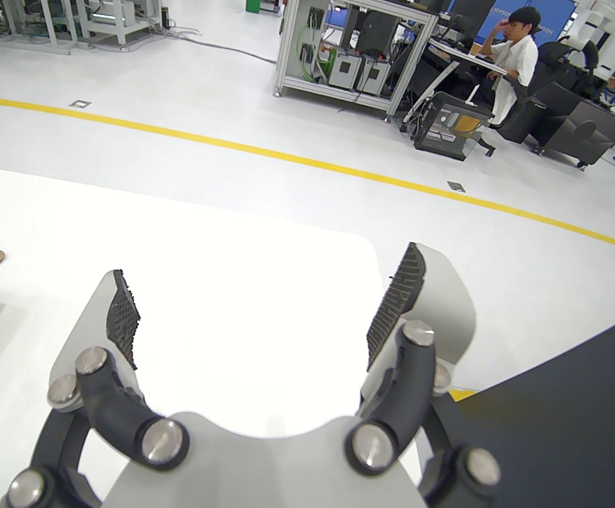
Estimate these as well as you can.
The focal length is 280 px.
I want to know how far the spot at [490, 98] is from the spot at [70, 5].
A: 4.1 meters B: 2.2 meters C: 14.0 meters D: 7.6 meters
A
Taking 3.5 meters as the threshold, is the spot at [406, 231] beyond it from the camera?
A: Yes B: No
B
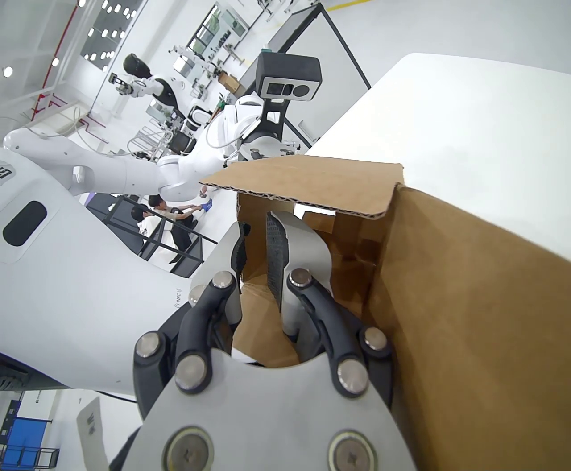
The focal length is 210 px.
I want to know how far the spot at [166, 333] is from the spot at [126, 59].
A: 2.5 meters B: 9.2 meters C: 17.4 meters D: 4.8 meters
A
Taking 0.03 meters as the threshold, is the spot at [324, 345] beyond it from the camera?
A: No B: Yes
B
